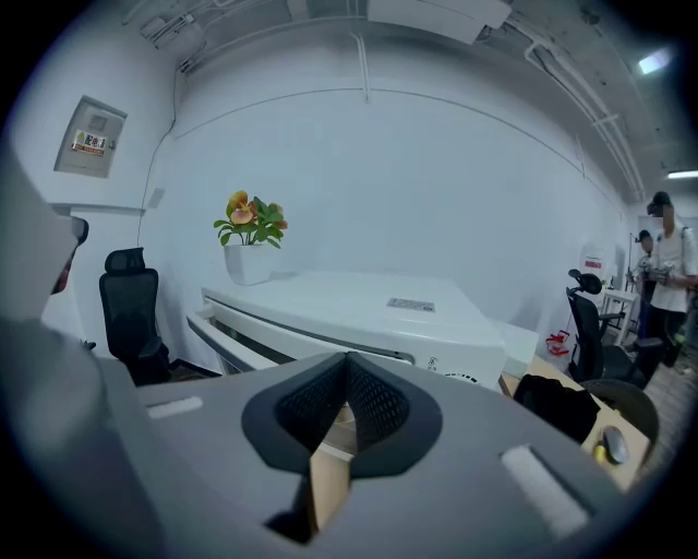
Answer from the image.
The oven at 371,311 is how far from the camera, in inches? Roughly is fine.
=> 6 inches.
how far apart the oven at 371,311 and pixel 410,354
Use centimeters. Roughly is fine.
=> Around 6 centimeters, point to point.
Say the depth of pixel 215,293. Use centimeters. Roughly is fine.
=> Approximately 22 centimeters.
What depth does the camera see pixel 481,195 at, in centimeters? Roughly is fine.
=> I'd estimate 53 centimeters.
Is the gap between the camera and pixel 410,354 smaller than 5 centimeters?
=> No
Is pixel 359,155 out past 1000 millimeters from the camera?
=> No
